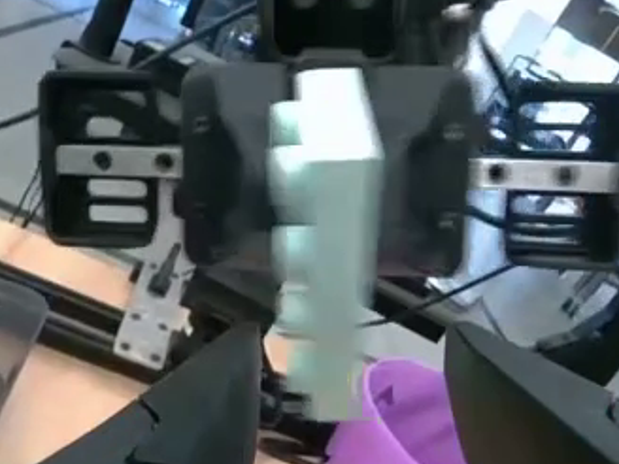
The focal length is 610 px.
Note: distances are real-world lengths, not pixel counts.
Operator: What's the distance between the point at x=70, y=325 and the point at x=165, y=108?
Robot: Going straight from the point at x=70, y=325 to the point at x=165, y=108 covers 43.5 centimetres.
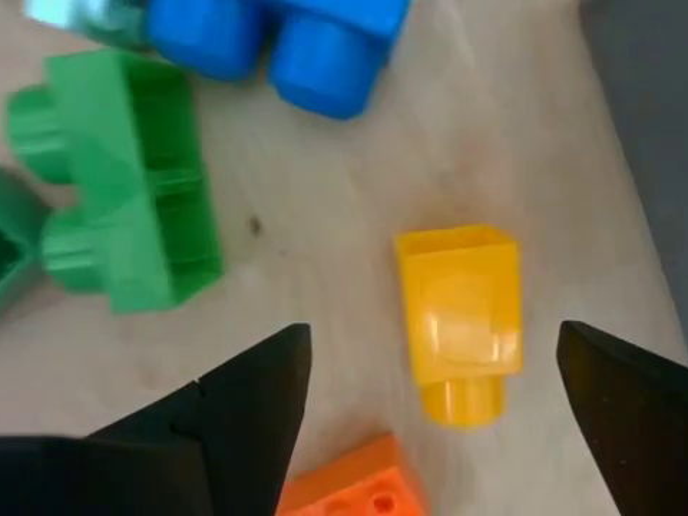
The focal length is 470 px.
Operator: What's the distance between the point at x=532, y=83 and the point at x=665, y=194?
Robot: Going straight from the point at x=532, y=83 to the point at x=665, y=194 covers 5.5 centimetres.
